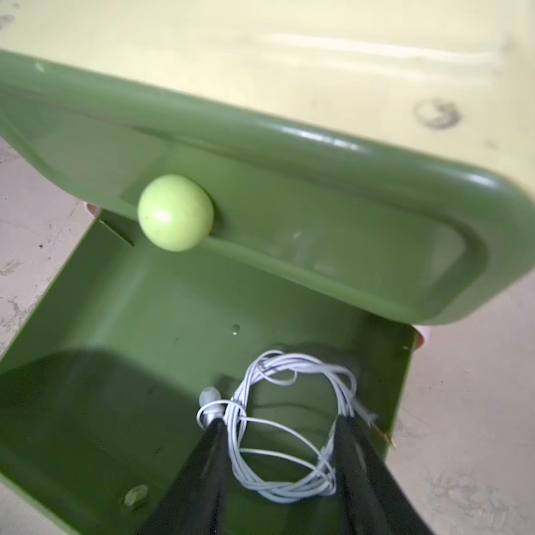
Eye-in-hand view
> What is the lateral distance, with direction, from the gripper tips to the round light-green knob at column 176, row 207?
3.6 cm left, approximately.
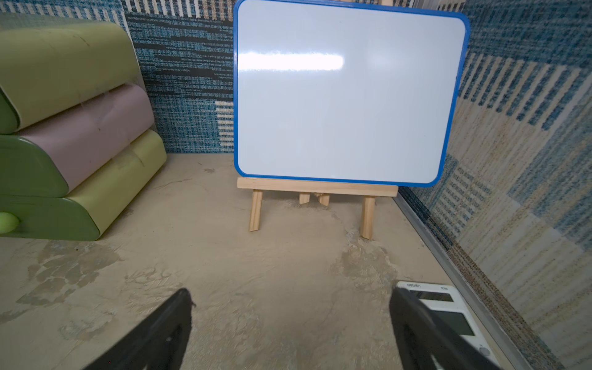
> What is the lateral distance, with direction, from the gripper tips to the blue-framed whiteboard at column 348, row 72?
7.1 cm right, approximately.
